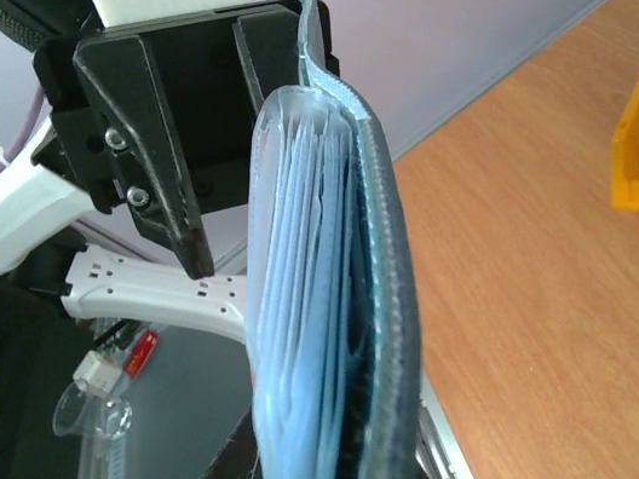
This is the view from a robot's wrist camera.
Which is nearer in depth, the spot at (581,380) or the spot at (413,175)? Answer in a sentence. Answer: Weighing the spot at (581,380) against the spot at (413,175) for camera distance, the nearer is the spot at (581,380).
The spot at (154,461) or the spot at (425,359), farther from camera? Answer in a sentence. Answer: Of the two, the spot at (154,461) and the spot at (425,359), the farther is the spot at (154,461).
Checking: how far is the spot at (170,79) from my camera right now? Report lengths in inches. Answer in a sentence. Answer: The camera is separated from the spot at (170,79) by 6.0 inches.
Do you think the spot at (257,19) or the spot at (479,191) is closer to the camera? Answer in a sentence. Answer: Checking the spot at (257,19) against the spot at (479,191), the one with less depth is the spot at (257,19).
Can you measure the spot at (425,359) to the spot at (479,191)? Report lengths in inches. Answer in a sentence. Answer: The straight-line distance between the spot at (425,359) and the spot at (479,191) is 8.6 inches.
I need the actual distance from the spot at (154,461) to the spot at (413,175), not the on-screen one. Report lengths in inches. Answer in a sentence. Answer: The distance from the spot at (154,461) to the spot at (413,175) is 22.3 inches.
